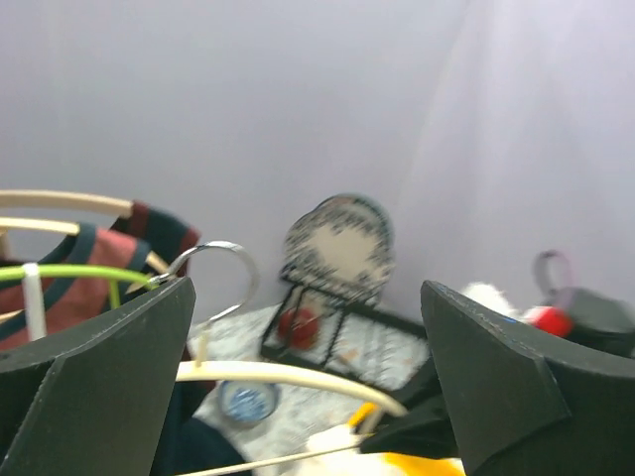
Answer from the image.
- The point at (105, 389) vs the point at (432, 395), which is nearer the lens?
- The point at (105, 389).
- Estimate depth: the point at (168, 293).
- About 5.0 inches.
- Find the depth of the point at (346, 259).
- About 30.9 inches.
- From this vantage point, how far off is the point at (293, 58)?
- About 29.8 inches.
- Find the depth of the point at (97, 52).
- About 23.2 inches.
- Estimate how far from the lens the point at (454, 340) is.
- About 4.6 inches.
